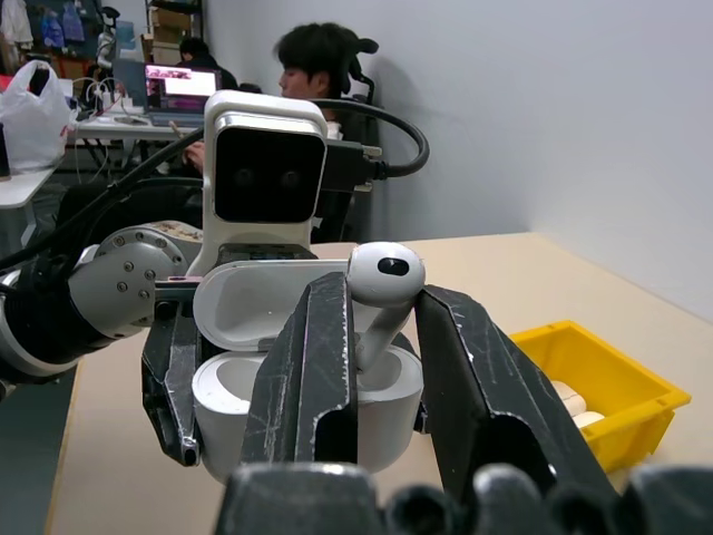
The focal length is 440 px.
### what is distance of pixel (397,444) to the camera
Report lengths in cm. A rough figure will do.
The camera is 11 centimeters from pixel (397,444).

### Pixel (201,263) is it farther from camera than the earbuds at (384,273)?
Yes

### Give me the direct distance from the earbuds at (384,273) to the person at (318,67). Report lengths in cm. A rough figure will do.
About 128 centimeters, straight-line.

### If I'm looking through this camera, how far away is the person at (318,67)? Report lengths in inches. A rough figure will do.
The camera is 49 inches from the person at (318,67).

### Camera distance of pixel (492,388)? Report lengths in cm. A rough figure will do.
Approximately 6 centimeters.

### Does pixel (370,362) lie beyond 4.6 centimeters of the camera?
Yes

